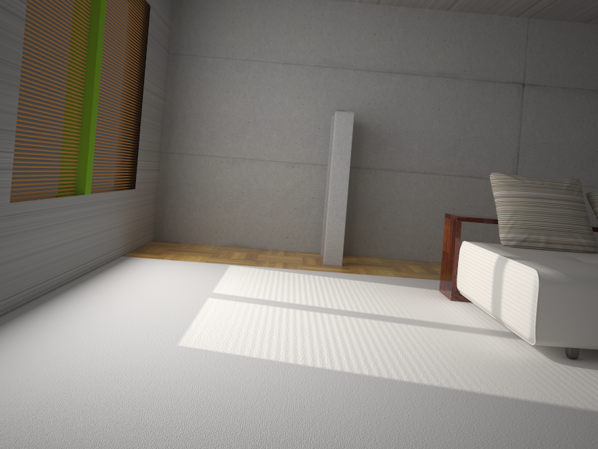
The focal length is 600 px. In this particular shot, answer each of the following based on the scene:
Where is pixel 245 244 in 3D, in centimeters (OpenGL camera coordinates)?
(-66, -25, -747)

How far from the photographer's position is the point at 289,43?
7.25 meters

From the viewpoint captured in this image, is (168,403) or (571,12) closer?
(168,403)

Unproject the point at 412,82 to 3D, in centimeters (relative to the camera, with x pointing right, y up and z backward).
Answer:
(142, 177, -731)

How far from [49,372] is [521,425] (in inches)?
81.4

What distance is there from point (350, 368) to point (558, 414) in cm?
99

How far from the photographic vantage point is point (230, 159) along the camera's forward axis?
7373 millimetres

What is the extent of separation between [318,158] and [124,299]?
146 inches

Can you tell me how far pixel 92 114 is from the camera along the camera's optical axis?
475 cm

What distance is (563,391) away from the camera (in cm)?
305

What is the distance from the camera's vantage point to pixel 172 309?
13.4 feet

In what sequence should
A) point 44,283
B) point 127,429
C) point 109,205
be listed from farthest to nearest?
point 109,205 > point 44,283 > point 127,429

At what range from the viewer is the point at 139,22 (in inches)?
238

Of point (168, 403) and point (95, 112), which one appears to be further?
point (95, 112)

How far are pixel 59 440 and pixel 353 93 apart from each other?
5878 millimetres

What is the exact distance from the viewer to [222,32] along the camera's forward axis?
7229 millimetres

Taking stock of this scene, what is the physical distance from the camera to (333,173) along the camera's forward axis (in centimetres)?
645

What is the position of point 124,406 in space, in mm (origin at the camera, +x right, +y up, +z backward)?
(-690, -717, -2469)

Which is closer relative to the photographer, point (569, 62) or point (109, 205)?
point (109, 205)

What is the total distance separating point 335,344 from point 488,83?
16.4ft

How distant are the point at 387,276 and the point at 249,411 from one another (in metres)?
3.76

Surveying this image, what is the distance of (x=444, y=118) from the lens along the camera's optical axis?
736 cm

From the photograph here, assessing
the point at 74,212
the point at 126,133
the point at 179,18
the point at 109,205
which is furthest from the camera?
the point at 179,18
